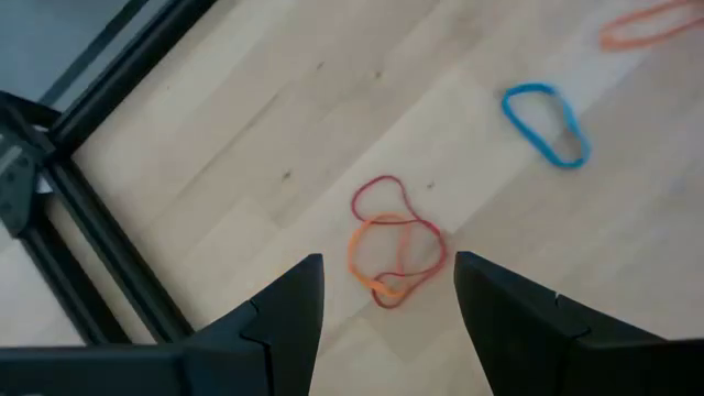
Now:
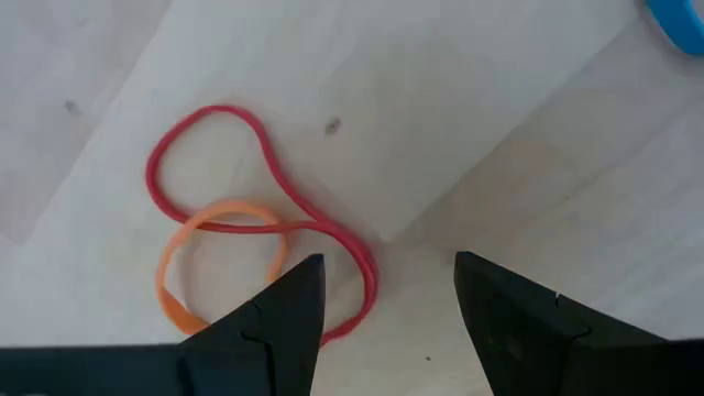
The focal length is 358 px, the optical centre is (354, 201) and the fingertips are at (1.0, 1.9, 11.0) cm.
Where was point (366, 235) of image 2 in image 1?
[441, 229]
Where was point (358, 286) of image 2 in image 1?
[438, 252]
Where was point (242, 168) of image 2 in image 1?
[392, 200]
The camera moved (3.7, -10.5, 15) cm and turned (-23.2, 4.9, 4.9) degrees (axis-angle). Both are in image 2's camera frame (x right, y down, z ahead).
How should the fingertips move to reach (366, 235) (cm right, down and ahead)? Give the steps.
Same point in image 1: (441, 229)
Lens distortion: small
Corrected for the turn = (441, 229) rotated by (23.2, -4.9, -4.9) degrees = (408, 74)
Disparity in y = 74 − 235 = -161 px
Pixels from centre = 74 − 201 = -127 px
Depth = (focal length × move down − pixels from centre × move ahead) / disparity = (358 × (-10.5) − (-127) × 15) / (-161) = (-3759 − (-1905)) / (-161) = -1854 / (-161) = 11.5 cm
Right of the camera = (x − centre x) × depth / focal length = (366 − 354) × 11.5 / 358 = 0.4 cm
Down from the camera = (y − centre y) × depth / focal length = (235 − 201) × 11.5 / 358 = 1.1 cm
Offset = (right, down, depth) − fingertips = (0.4, 1.1, 11.5) − (1.0, 1.9, 11.0) = (-0.6, -0.8, 0.5) cm
Would the fingertips close on that exact spot? maybe
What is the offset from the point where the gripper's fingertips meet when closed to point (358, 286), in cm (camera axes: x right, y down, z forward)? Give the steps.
Same point in image 1: (438, 252)
Lens distortion: small
Corrected for the turn = (438, 252) rotated by (23.2, -4.9, -4.9) degrees = (406, 99)
Disparity in y = 99 − 286 = -187 px
Pixels from centre = 99 − 201 = -102 px
Depth = (focal length × move down − pixels from centre × move ahead) / disparity = (358 × (-10.5) − (-102) × 15) / (-187) = (-3759 − (-1530)) / (-187) = -2229 / (-187) = 11.9 cm
Right of the camera = (x − centre x) × depth / focal length = (358 − 354) × 11.9 / 358 = 0.1 cm
Down from the camera = (y − centre y) × depth / focal length = (286 − 201) × 11.9 / 358 = 2.8 cm
Offset = (right, down, depth) − fingertips = (0.1, 2.8, 11.9) − (1.0, 1.9, 11.0) = (-0.9, 0.9, 0.9) cm
Would the fingertips close on that exact spot? maybe
